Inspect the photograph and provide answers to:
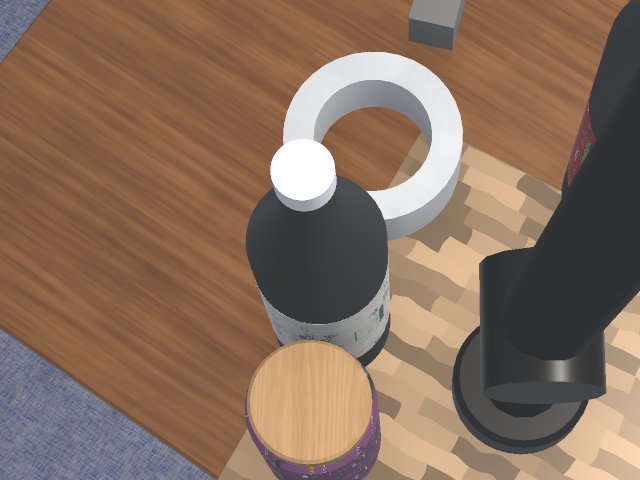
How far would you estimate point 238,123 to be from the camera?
103.4 centimetres

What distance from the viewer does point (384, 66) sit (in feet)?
3.239

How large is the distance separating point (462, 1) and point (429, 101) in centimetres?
8.9

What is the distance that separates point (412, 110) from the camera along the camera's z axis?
100.9 centimetres

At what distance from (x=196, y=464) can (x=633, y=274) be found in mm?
437

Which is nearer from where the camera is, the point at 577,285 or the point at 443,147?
the point at 577,285

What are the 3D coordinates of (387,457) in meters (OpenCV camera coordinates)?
(0.043, 0.138, 0.964)

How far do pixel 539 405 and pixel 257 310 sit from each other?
205mm

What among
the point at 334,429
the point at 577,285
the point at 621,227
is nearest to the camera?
the point at 621,227

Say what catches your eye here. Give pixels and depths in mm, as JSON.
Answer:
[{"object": "bottle", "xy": [320, 254], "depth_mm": 767}]

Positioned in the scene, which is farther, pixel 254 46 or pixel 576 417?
pixel 254 46

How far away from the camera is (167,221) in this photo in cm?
101.7

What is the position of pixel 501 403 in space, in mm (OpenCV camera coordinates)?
(109, 98, 911)

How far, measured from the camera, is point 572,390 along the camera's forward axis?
0.789 meters

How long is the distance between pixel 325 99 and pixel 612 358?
0.248m

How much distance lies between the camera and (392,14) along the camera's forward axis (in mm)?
1051

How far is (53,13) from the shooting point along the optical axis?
106.5cm

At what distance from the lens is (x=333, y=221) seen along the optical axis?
74.8cm
